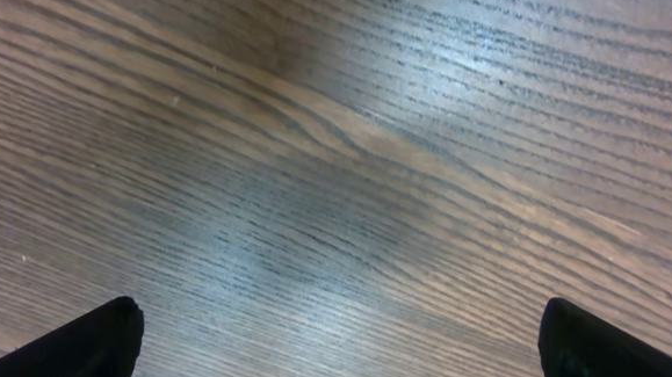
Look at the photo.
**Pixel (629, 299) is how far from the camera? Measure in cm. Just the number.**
17.3

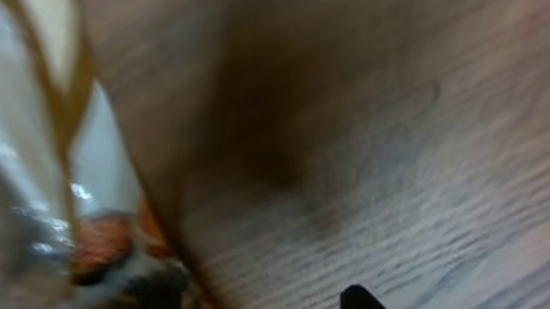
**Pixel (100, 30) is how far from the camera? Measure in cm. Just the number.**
9.9

